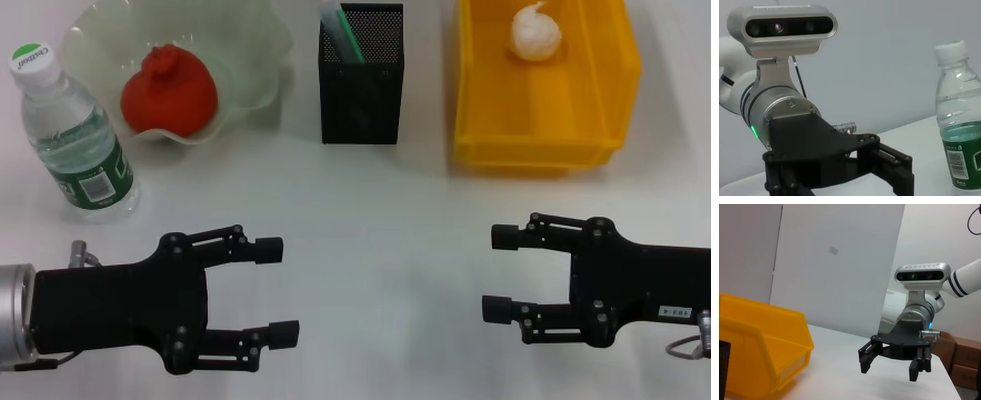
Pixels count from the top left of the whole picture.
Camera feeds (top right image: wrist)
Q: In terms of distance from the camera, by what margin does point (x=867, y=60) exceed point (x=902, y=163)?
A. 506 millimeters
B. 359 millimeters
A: A.
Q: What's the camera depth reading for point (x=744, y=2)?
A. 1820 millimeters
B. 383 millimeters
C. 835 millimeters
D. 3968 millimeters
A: C.
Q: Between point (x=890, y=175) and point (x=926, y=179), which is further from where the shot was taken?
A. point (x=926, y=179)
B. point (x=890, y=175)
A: A.
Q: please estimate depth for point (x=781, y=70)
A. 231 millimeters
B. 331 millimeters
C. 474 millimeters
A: C.
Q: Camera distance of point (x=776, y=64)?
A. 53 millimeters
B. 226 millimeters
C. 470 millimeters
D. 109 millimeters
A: C.
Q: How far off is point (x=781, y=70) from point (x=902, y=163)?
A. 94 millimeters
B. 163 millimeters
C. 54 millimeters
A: B.
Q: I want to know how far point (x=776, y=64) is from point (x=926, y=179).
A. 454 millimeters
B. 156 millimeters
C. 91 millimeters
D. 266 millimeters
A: D.
